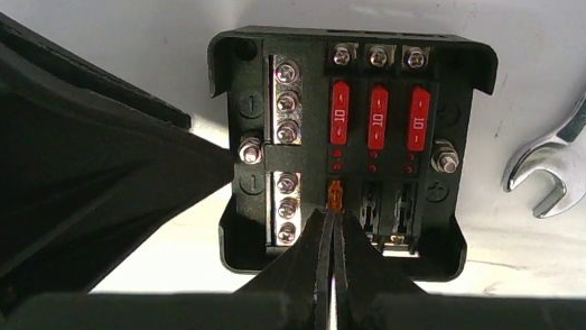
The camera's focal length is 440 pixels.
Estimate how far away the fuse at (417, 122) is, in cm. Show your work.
Physical size: about 2.1 cm
Opposite edges: (414, 151), (422, 87)
Size in the image = sqrt((422 - 414)^2 + (151 - 87)^2) = 64 px
Distance from the camera = focal length * physical size / size in the image = 440 * 2.1 / 64 = 14.4 cm
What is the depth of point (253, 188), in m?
0.16
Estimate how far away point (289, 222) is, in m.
0.16
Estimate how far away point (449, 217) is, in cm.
16.2
